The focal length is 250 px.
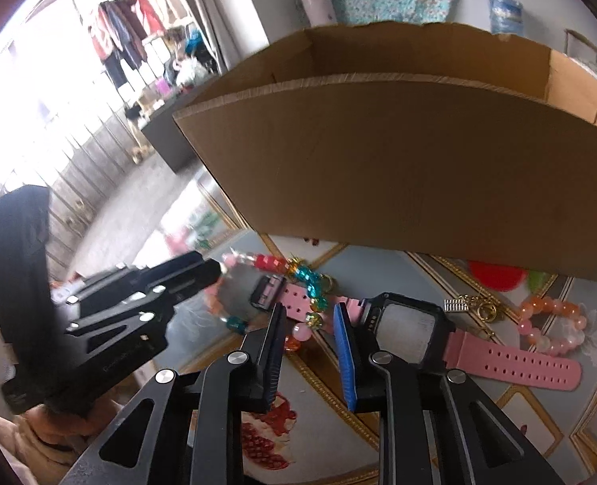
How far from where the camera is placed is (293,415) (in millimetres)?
109

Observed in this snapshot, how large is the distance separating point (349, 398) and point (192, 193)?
262mm

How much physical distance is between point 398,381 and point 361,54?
288 millimetres

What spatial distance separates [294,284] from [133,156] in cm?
244.3

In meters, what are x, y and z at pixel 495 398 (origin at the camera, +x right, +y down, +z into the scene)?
(0.100, 0.080, 0.075)

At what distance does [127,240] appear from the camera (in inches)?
46.82

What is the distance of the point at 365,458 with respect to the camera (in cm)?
8.4

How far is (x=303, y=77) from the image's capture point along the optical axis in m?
0.25

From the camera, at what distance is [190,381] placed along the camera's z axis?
2.60 inches

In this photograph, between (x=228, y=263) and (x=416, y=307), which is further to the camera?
(x=228, y=263)

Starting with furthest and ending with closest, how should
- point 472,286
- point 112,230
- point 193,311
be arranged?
point 112,230 → point 193,311 → point 472,286

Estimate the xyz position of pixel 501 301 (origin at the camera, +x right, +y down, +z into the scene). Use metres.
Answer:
(0.115, 0.033, 0.101)

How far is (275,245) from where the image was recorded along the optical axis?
0.18 metres

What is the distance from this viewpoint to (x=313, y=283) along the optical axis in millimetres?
142

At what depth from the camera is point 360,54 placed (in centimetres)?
20.3

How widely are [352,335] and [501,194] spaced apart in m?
0.08

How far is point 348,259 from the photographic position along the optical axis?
0.15 metres

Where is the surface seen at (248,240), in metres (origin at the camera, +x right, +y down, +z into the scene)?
(-0.040, -0.001, 0.190)

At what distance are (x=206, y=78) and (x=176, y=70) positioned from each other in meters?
0.30

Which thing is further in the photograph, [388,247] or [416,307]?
[388,247]

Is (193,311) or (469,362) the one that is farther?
(193,311)

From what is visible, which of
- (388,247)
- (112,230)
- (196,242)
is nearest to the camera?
(388,247)

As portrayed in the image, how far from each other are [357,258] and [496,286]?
9.0cm
